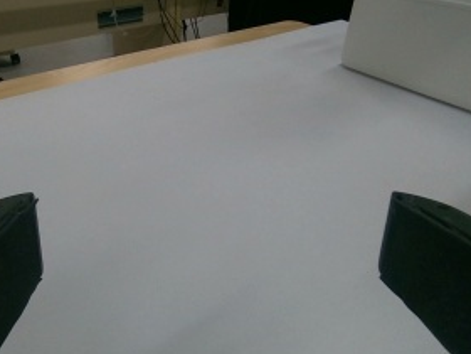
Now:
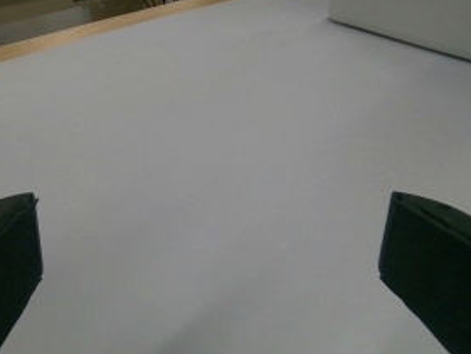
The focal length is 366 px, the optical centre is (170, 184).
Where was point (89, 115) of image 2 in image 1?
[114, 147]
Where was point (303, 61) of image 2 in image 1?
[316, 105]
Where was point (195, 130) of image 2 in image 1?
[212, 167]
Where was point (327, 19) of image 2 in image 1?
[340, 65]
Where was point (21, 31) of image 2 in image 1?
[46, 52]
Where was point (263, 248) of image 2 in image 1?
[270, 284]
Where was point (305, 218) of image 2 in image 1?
[310, 258]
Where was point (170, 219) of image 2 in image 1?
[185, 251]
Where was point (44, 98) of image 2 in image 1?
[73, 128]
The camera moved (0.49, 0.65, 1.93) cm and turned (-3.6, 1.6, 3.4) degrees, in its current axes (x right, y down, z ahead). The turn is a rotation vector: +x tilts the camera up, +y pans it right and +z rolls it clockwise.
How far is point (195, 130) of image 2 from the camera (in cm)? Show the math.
Match in image 1: (212, 167)
Lens distortion: small
Corrected for the turn = (212, 167) rotated by (3.6, -1.6, -3.4) degrees = (200, 142)
Parallax in y = 142 - 130 = 12 px
Pixels from centre = 142 - 184 = -42 px
Depth = (focal length * move down - pixels from centre * move ahead) / parallax = (366 * 0.65 - (-42) * 1.93) / 12 = (237.9 - (-81.06)) / 12 = 318.96 / 12 = 26.6 cm
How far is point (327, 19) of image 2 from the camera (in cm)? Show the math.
Match in image 1: (340, 65)
Lens distortion: small
Corrected for the turn = (340, 65) rotated by (3.6, -1.6, -3.4) degrees = (323, 31)
Parallax in y = 31 - 19 = 12 px
Pixels from centre = 31 - 184 = -153 px
Depth = (focal length * move down - pixels from centre * move ahead) / parallax = (366 * 0.65 - (-153) * 1.93) / 12 = (237.9 - (-295.29)) / 12 = 533.19 / 12 = 44.4 cm
